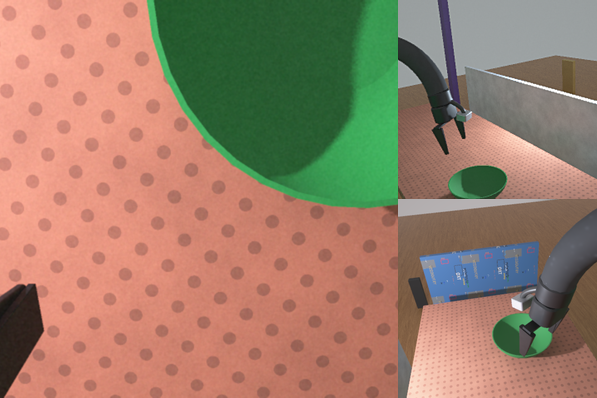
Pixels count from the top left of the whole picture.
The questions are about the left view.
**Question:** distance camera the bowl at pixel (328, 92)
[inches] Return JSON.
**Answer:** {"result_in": 8.4}

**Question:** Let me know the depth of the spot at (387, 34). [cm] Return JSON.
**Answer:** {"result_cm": 20.9}

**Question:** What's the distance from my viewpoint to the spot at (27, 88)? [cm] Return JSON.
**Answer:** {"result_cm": 22.7}

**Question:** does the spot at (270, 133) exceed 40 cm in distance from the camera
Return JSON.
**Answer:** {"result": false}

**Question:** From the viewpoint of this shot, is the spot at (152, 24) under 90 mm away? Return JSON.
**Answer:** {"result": false}

